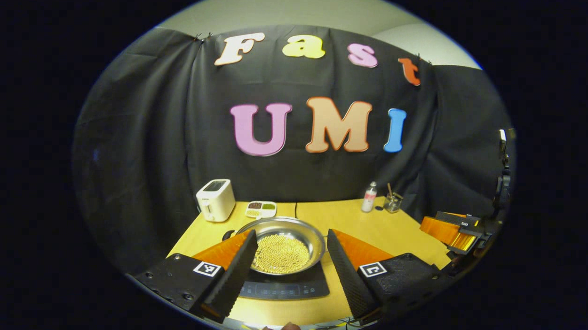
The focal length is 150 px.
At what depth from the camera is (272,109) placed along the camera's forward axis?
2.223 feet

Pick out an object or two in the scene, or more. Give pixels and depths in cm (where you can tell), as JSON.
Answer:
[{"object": "bean dish", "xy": [261, 209], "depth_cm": 73.1}, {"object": "pot", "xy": [283, 251]}, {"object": "toaster", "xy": [215, 200], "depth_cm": 55.9}, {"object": "induction cooktop", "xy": [285, 288]}]

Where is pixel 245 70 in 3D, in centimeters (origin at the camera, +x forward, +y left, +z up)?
(60.4, 24.7, 55.7)

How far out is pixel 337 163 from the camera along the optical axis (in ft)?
2.602

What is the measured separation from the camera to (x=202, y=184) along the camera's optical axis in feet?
2.468

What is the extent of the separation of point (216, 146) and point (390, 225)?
101.9 cm

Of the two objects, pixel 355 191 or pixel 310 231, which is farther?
pixel 355 191

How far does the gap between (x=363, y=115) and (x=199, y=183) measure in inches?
40.40

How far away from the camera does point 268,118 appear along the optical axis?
2.270 ft

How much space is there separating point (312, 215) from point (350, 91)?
2.503ft

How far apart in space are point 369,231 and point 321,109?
2.312 ft

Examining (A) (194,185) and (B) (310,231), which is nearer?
(B) (310,231)

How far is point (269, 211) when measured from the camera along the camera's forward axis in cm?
71.3

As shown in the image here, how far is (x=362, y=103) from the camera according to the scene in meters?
0.696

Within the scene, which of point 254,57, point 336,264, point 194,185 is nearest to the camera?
point 336,264

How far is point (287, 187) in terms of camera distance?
804 mm

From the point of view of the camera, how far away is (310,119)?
71.0 centimetres

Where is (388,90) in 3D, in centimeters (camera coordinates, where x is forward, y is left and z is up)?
(66.8, -56.8, 51.5)
